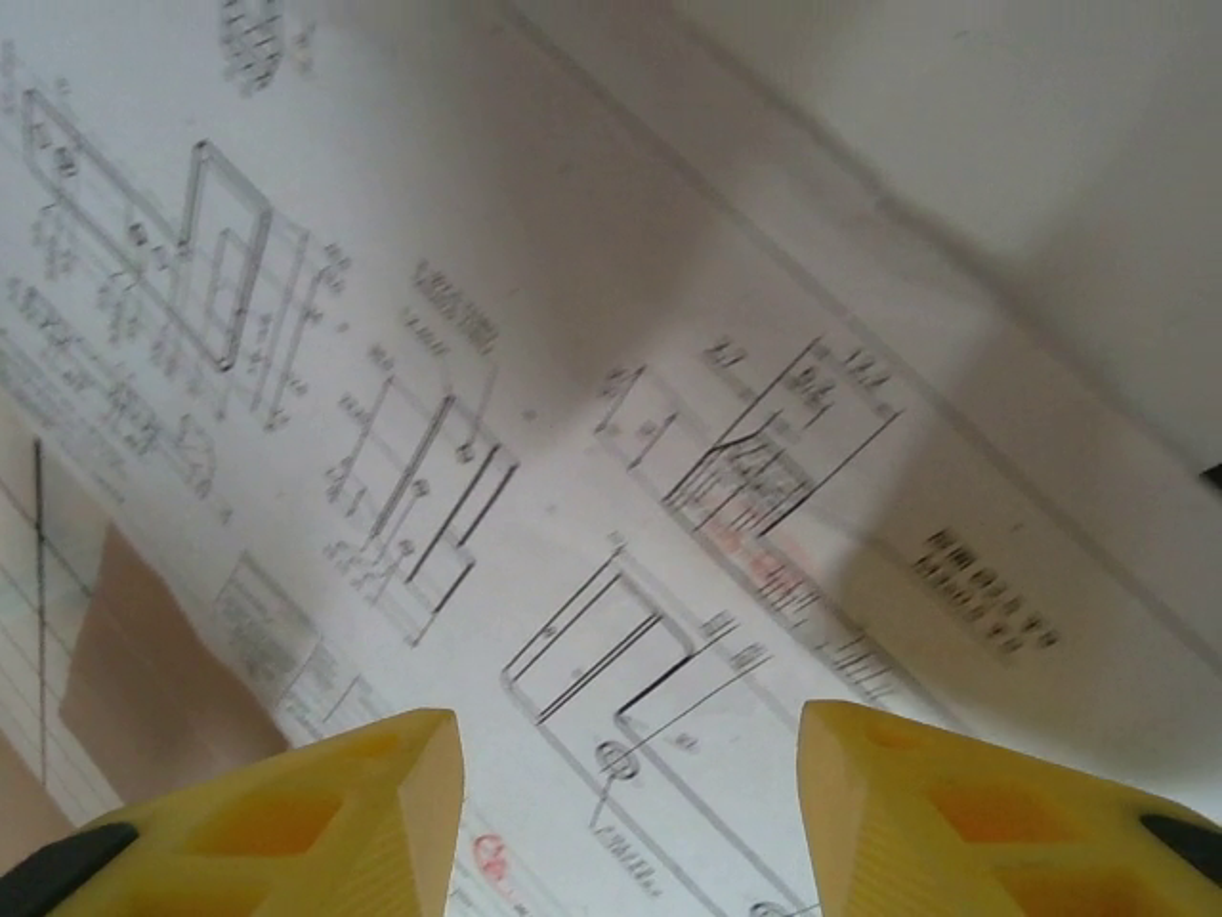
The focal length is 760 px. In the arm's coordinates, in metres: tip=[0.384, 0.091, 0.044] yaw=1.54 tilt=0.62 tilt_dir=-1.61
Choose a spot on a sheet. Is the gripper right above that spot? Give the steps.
Sheet: pixel (510, 383)
Where the gripper would land: (739, 620)
Offset right in the image ≈ -0.042 m
Offset up in the image ≈ 0.031 m
Image right, in the arm's axes = (cos(yaw), sin(yaw)) = (cos(1.54), sin(1.54)) = (0.031, 1.000)
Image up, in the arm's axes = (-sin(yaw), cos(yaw)) = (-1.000, 0.031)
Move = offset right · image right + offset up · image up = -0.042 · (0.031, 1.000) + 0.031 · (-1.000, 0.031) = (-0.032, -0.041) m
Target = tip + move = (0.384, 0.091) + (-0.032, -0.041) = (0.352, 0.050) m
Length of the move = √((-0.032)² + (-0.041)²) = 0.052 m
Lined up (within 0.02 m)? 0.052 ≥ 0.02, so no
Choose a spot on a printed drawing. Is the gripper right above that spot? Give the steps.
Printed drawing: pixel (426, 472)
Where the gripper would land: (739, 620)
Offset right in the image ≈ -0.065 m
Offset up in the image ≈ 0.008 m
Image right, in the arm's axes = (cos(yaw), sin(yaw)) = (cos(1.54), sin(1.54)) = (0.031, 1.000)
Image up, in the arm's axes = (-sin(yaw), cos(yaw)) = (-1.000, 0.031)
Move = offset right · image right + offset up · image up = -0.065 · (0.031, 1.000) + 0.008 · (-1.000, 0.031) = (-0.010, -0.065) m
Target = tip + move = (0.384, 0.091) + (-0.010, -0.065) = (0.374, 0.026) m
Length of the move = √((-0.010)² + (-0.065)²) = 0.066 m
Lined up (within 0.02 m)? 0.066 ≥ 0.02, so no
